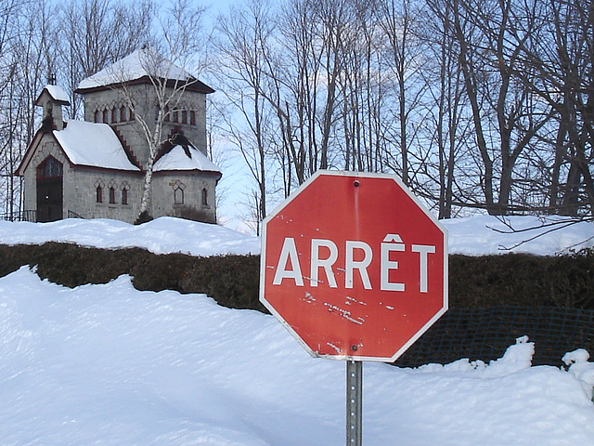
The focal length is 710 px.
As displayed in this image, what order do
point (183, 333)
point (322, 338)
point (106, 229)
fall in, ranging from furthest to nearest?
1. point (106, 229)
2. point (183, 333)
3. point (322, 338)

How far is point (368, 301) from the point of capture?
11.3 feet

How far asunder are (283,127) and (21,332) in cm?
2519

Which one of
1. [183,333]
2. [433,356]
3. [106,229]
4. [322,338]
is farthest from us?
[106,229]

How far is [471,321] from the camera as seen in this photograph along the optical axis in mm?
7992

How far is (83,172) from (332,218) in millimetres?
37600

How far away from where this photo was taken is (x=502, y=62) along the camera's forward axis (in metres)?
6.27

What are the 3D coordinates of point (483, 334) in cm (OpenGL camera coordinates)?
(203, -121, -779)

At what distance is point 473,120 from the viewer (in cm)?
1049

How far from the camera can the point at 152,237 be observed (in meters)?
13.8

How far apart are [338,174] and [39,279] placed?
43.3 ft

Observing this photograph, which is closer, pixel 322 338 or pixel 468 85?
pixel 322 338

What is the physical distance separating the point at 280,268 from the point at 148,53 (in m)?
38.1

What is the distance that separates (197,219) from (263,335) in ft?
95.0

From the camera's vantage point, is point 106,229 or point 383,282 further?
point 106,229

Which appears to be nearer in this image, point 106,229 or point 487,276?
point 487,276

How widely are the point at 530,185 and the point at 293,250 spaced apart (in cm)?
396

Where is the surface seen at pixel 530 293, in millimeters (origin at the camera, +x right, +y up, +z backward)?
(2540, -763, -7773)

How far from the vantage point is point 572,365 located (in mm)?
6879

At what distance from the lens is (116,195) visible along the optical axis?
1601 inches

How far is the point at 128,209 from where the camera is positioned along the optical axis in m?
41.0

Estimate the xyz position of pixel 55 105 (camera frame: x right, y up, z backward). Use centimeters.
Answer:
(-1350, 655, -3988)

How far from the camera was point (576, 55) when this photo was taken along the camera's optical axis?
6.62 metres
